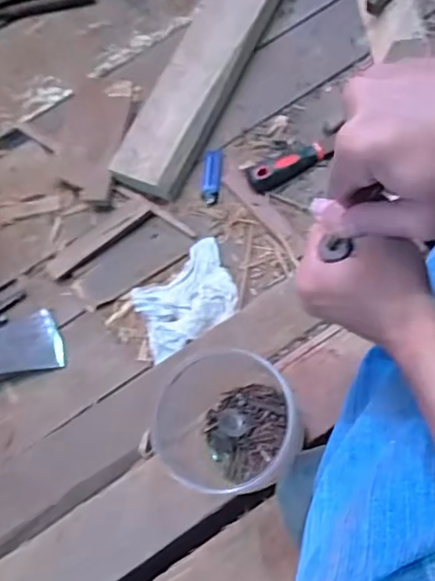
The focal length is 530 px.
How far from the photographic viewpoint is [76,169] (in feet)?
2.555

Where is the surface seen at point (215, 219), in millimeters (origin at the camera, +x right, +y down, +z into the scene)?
(9, -89, 723)

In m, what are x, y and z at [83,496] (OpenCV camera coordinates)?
(-0.115, 0.193, 0.514)

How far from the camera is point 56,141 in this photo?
83.4cm

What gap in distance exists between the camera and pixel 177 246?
0.725 m

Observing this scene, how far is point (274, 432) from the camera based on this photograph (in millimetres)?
470

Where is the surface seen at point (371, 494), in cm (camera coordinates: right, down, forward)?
(9.4, 12.3, 29.6)

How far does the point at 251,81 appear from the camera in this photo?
2.602ft

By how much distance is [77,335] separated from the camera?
708mm

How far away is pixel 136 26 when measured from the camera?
0.886 meters

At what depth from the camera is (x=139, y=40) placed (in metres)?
0.880

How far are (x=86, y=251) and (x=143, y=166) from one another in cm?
13.3

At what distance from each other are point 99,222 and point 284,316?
1.114 feet

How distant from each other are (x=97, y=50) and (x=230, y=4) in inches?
8.36

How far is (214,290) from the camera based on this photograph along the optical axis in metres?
0.692

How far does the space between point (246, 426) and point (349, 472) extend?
0.526ft
